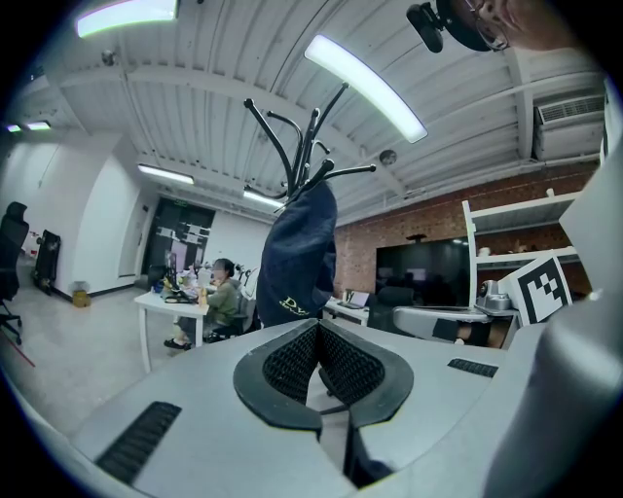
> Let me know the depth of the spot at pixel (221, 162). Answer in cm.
The spot at pixel (221, 162) sits about 225.8 centimetres away.
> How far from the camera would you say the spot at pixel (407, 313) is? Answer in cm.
Looks like 14.0 centimetres.
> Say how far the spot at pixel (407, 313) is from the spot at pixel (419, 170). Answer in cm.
It comes to 264.0 centimetres.
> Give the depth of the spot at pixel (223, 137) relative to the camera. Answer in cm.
That's 168.0 centimetres.
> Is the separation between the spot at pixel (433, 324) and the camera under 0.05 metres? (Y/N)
N
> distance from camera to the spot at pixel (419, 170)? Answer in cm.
The camera is 186.9 centimetres from the spot at pixel (419, 170).
